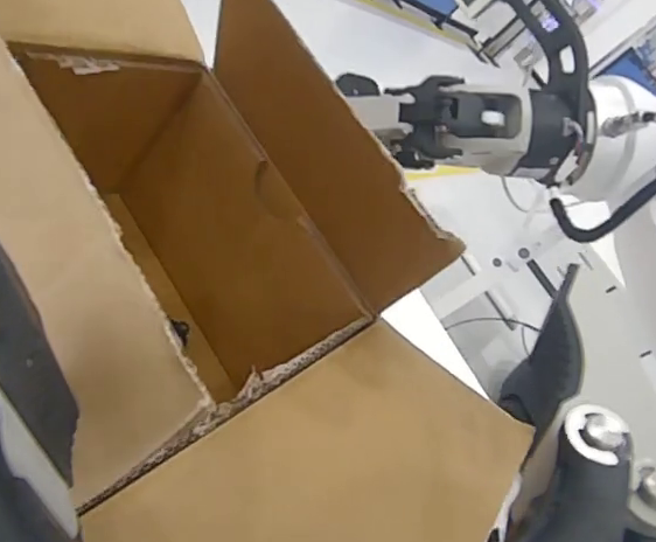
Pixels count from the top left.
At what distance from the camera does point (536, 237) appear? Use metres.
1.712 m, roughly.
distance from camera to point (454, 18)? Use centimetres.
546.9 cm from the camera.
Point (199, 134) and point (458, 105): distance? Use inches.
Close to 8.5 in.
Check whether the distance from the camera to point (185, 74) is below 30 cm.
no
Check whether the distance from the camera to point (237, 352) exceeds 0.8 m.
no
